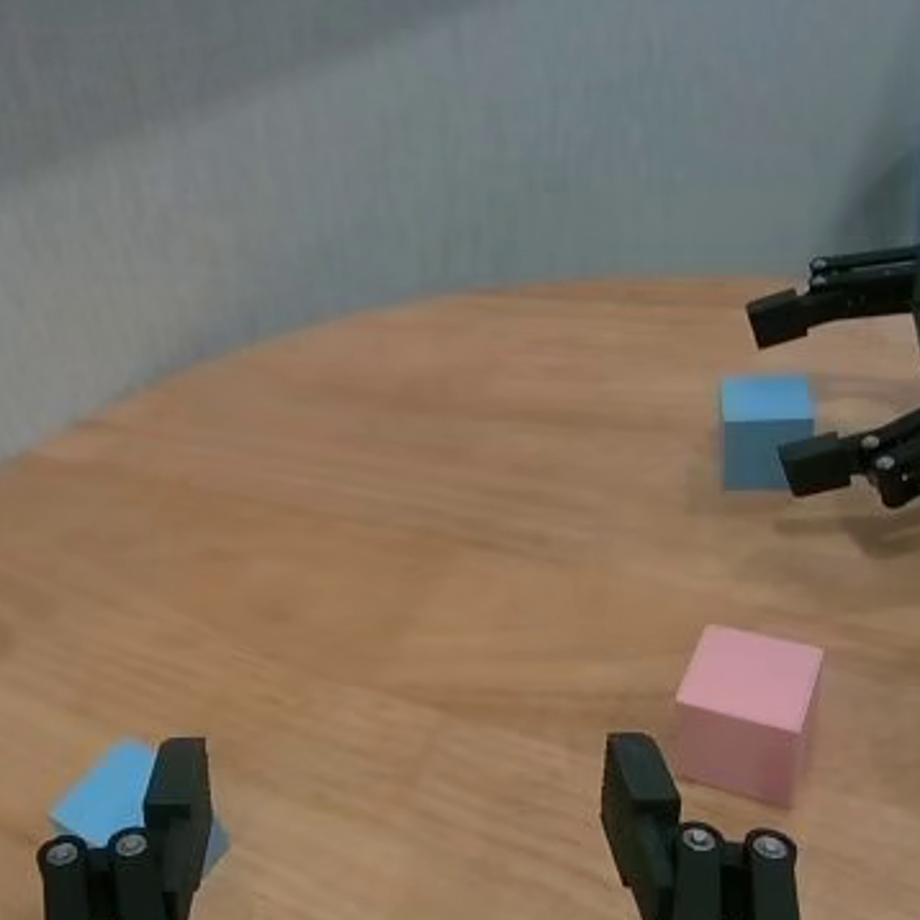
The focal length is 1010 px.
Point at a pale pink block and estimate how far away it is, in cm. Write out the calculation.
Location: (746, 697)
Opposite edges: (726, 791), (761, 635)
Size in pixels = sqrt((761 - 726)^2 + (791 - 635)^2) = 160 px
Physical size ≈ 4.2 cm
Depth = focal length * physical size / size in pixels = 1010 * 4.2 / 160 = 26.5 cm
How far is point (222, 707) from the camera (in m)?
0.327
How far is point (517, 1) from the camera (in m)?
0.641
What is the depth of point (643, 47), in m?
0.747
